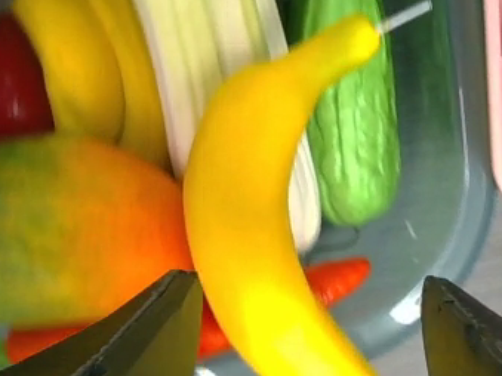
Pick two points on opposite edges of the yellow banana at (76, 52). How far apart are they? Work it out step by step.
Actual size ≈ 2.3 cm
Opposite edges: (42, 66), (107, 41)
Apparent size = √((107 − 42)² + (66 − 41)²) = 70 px
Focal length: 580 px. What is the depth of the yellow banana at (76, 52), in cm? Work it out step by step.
Depth = focal length × actual size ÷ apparent size = 580 × 2.3 ÷ 70 = 19.1 cm
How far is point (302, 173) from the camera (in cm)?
23.3
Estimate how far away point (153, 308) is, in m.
0.113
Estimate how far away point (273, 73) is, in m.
0.174
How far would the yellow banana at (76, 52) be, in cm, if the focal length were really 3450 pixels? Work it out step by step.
Depth = focal length × actual size ÷ apparent size = 3450 × 2.3 ÷ 70 = 113.4 cm
